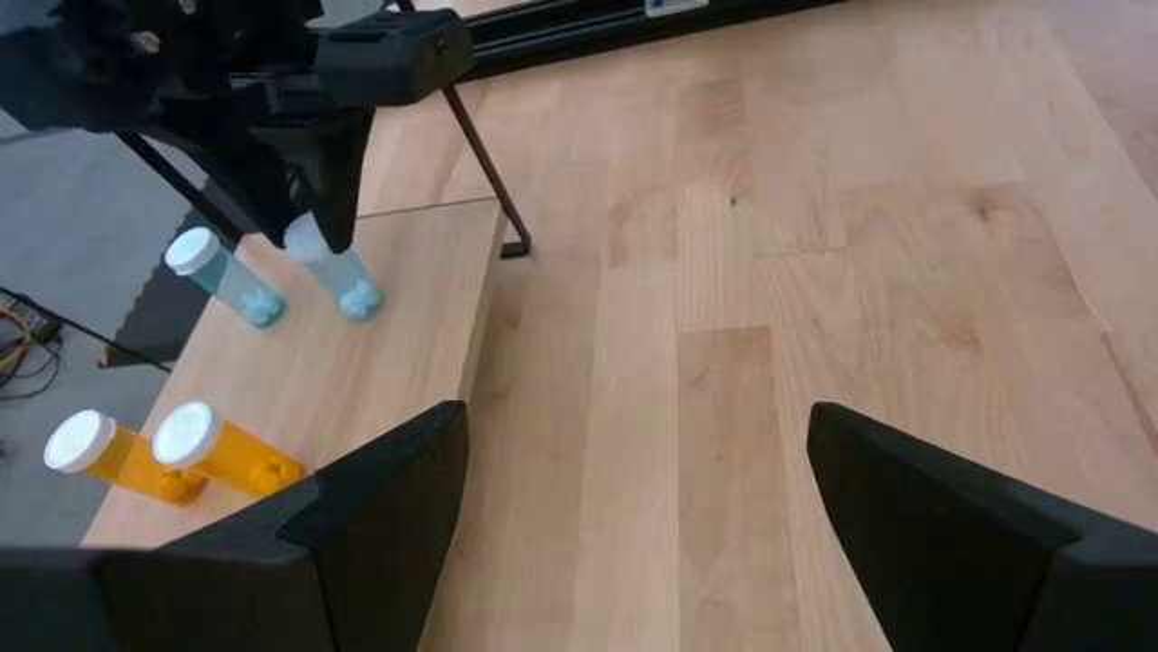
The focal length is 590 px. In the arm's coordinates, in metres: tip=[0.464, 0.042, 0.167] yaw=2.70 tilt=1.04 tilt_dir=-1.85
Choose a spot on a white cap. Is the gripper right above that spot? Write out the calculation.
White cap: at (78, 442)
Going straight down, the gripper lands at: (717, 624)
Gap right in the picture ≈ -0.245 m
Gap up in the picture ≈ 0.060 m
Picture right, in the arm's axes = (cos(yaw), sin(yaw)) = (cos(2.70), sin(2.70)) = (-0.904, 0.427)
Picture up, in the arm's axes = (-sin(yaw), cos(yaw)) = (-0.427, -0.904)
Move = gap right × picture right + gap up × picture up = -0.245 × (-0.904, 0.427) + 0.060 × (-0.427, -0.904) = (0.196, -0.159) m
Target = tip + move = (0.464, 0.042) + (0.196, -0.159) = (0.660, -0.117) m
Length of the move = √(0.196² + (-0.159)²) = 0.252 m
Lined up (within 0.02 m)? 0.252 ≥ 0.02, so no
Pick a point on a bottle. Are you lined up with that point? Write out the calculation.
Bottle: at (199, 259)
Going straight down, the gripper lands at: (717, 624)
Gap right in the picture ≈ -0.230 m
Gap up in the picture ≈ 0.160 m
Picture right, in the arm's axes = (cos(yaw), sin(yaw)) = (cos(2.70), sin(2.70)) = (-0.904, 0.427)
Picture up, in the arm's axes = (-sin(yaw), cos(yaw)) = (-0.427, -0.904)
Move = gap right × picture right + gap up × picture up = -0.230 × (-0.904, 0.427) + 0.160 × (-0.427, -0.904) = (0.140, -0.243) m
Target = tip + move = (0.464, 0.042) + (0.140, -0.243) = (0.604, -0.201) m
Length of the move = √(0.140² + (-0.243)²) = 0.280 m
Lined up (within 0.02 m)? 0.280 ≥ 0.02, so no
